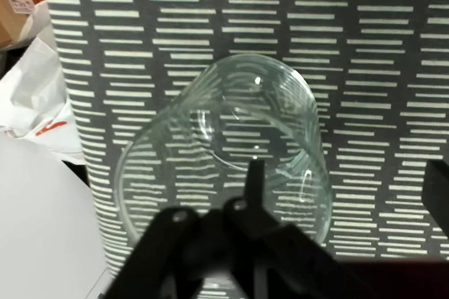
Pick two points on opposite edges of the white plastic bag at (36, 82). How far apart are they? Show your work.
Real size ≈ 17.6 cm
Edges: (21, 138), (48, 44)
Size in pixels = √((48 - 21)² + (138 - 44)²) = 98 px
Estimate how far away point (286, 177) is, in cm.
22.4
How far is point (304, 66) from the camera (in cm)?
19.8
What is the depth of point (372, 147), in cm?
21.4
